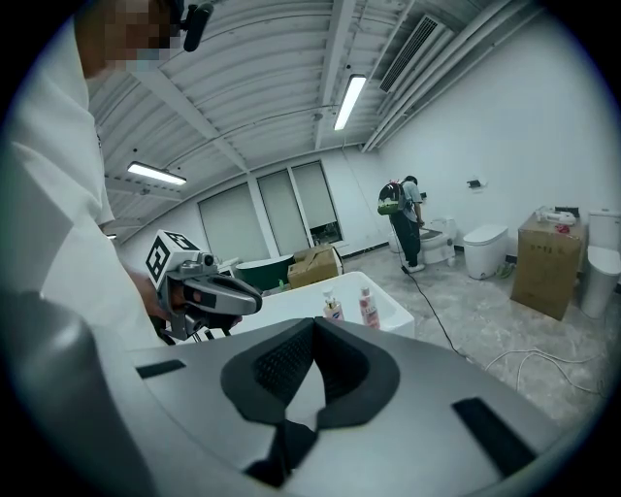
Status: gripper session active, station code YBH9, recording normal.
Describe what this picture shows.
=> A fisheye view shows a gripper in front of a white surface with two bottles, a person in white holding another device at the left, and someone with a backpack standing near several toilets in the background.
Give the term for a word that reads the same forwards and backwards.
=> A palindrome
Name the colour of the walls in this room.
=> The walls are white.
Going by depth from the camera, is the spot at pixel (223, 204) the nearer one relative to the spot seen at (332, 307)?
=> nope
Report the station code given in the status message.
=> The station code is YBH9.
